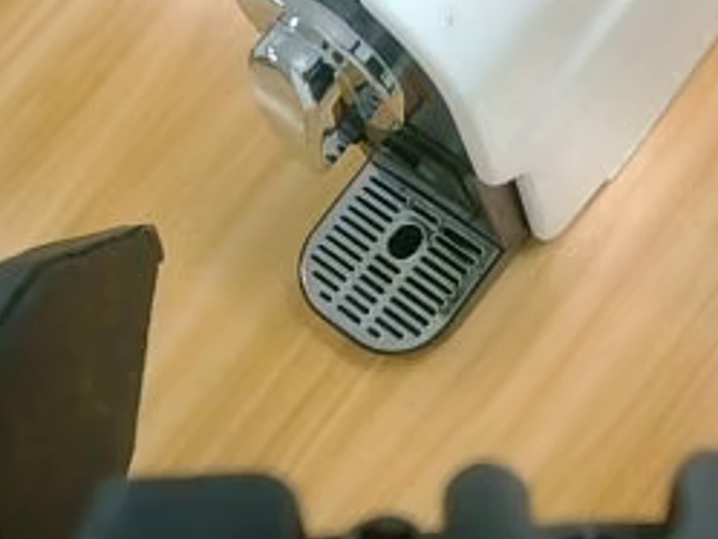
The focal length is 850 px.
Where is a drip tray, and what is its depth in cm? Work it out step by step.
Location: (393, 263)
Edge pixels: (326, 214), (457, 313)
Size in pixels = sqrt((457 - 326)^2 + (313 - 214)^2) = 164 px
Actual size: about 8.1 cm
Distance from the camera = focal length * actual size / size in pixels = 850 * 8.1 / 164 = 42.0 cm
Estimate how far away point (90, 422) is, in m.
0.100
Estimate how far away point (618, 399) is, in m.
0.395
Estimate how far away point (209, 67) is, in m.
0.478
